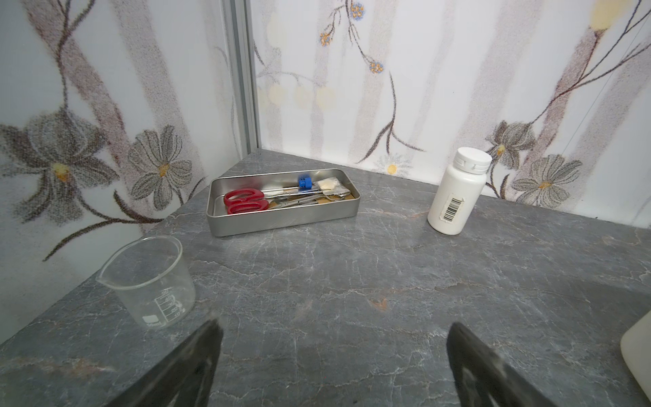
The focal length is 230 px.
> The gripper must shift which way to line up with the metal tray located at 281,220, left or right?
left
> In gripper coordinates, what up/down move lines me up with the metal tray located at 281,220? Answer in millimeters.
down 66mm
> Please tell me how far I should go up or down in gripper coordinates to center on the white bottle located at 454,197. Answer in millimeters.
down 40mm
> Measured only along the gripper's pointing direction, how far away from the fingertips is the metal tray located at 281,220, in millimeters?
approx. 191mm
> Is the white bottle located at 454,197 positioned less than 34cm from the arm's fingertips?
yes
